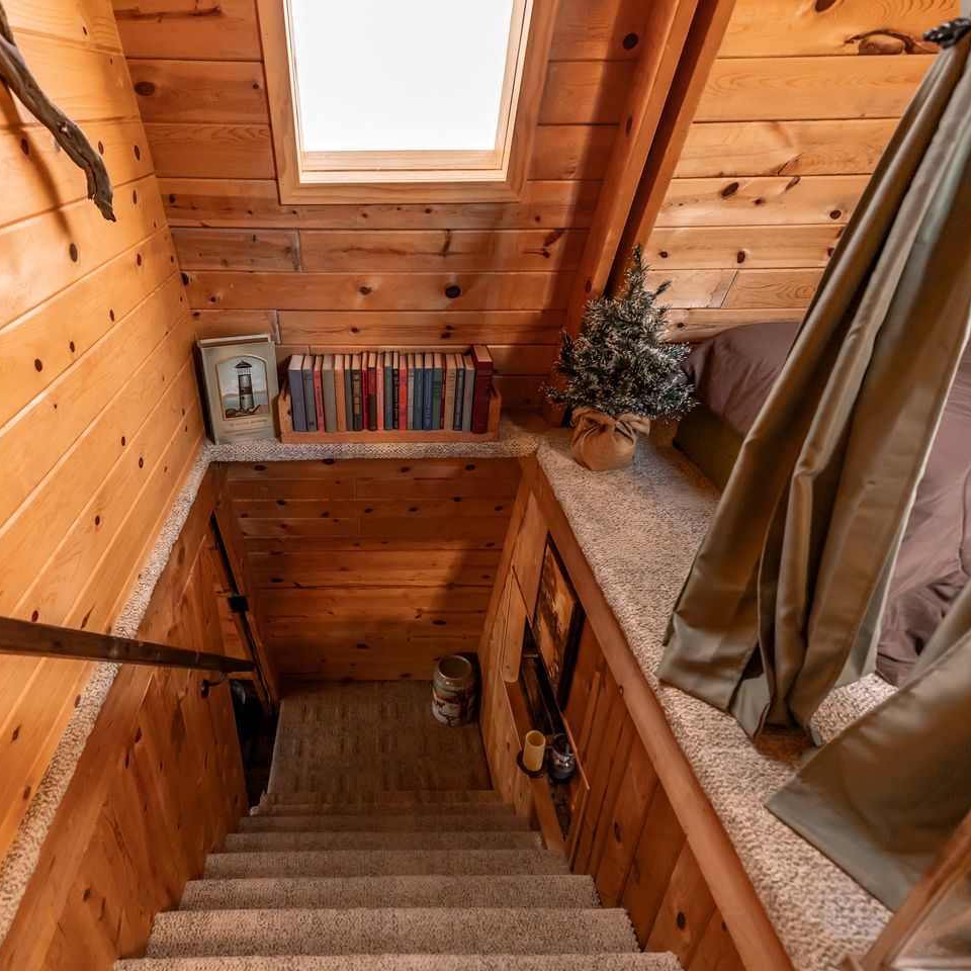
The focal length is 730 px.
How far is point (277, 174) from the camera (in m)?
1.449
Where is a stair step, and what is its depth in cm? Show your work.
Location: (388, 934)
Edge pixels: (153, 934), (633, 934)
Apparent span = 633 - 153 = 480 px
True span ~ 82.8 cm
Depth = focal length * true span / apparent span = 730 * 82.8 / 480 = 125.9 cm
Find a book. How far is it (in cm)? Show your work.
Location: (239, 386)
Edge pixels: (235, 337), (245, 440)
Apparent span = sqrt((245 - 235)**2 + (440 - 337)**2) = 103 px
True span ~ 24.1 cm
Depth = focal length * true span / apparent span = 730 * 24.1 / 103 = 170.8 cm
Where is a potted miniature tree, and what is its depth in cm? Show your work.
Location: (620, 371)
Edge pixels: (597, 470), (641, 249)
Apparent span = sqrt((641 - 597)**2 + (470 - 249)**2) = 225 px
True span ~ 45.3 cm
Depth = focal length * true span / apparent span = 730 * 45.3 / 225 = 147.0 cm
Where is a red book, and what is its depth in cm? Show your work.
Location: (482, 387)
Edge pixels: (479, 431), (483, 345)
Apparent span = sqrt((483 - 479)**2 + (431 - 345)**2) = 86 px
True span ~ 20.0 cm
Depth = focal length * true span / apparent span = 730 * 20.0 / 86 = 169.8 cm
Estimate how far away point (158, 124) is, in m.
1.386
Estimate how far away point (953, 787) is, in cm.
79.9
